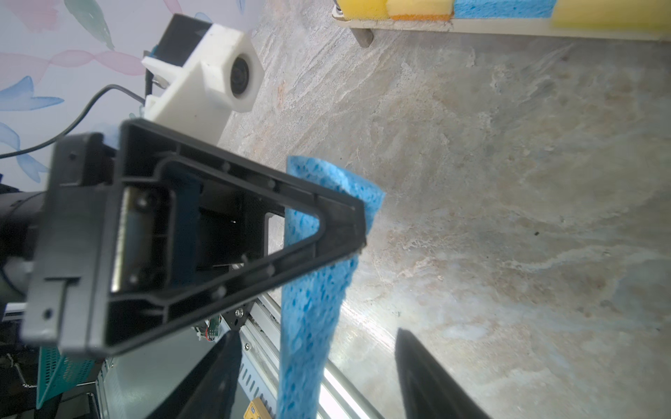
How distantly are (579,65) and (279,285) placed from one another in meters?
0.324

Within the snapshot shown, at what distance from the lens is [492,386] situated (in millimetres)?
208

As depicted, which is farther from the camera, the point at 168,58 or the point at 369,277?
the point at 369,277

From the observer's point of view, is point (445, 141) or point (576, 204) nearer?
point (576, 204)

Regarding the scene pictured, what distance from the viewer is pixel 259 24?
0.561 m

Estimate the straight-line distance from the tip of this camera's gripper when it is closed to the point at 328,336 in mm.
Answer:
6

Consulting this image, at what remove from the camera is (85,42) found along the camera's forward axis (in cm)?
42.2

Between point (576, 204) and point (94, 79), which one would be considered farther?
point (94, 79)

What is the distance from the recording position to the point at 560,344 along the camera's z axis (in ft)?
0.623

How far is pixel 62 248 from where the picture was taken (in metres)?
0.070

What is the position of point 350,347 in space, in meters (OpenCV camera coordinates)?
(0.040, 0.159, 0.287)

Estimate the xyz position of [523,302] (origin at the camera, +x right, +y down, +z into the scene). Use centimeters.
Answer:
(18.2, 7.7, 20.7)

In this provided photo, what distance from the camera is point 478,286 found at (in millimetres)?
227

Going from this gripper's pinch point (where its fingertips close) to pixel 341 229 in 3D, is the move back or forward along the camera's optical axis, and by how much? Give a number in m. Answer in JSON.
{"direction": "back", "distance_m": 0.018}

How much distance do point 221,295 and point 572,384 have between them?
0.273m

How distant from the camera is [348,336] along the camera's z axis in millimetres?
292

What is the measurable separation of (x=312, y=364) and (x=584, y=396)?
0.231 metres

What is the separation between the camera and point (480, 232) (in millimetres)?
234

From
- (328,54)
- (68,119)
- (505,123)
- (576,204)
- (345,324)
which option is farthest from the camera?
(68,119)

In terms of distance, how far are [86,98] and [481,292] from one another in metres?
0.696

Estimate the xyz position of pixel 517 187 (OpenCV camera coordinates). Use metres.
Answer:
(0.191, -0.020, 0.224)

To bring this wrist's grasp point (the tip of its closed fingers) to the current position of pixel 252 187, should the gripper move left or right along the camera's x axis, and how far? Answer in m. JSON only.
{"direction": "left", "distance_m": 0.020}

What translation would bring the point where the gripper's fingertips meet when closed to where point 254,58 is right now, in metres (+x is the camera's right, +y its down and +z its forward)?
(-0.037, -0.137, 0.049)

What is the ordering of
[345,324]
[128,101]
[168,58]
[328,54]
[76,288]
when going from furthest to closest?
1. [128,101]
2. [328,54]
3. [345,324]
4. [168,58]
5. [76,288]

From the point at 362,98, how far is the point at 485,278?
0.265 metres

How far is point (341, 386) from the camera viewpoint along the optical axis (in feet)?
0.930

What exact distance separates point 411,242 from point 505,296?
9.3 centimetres
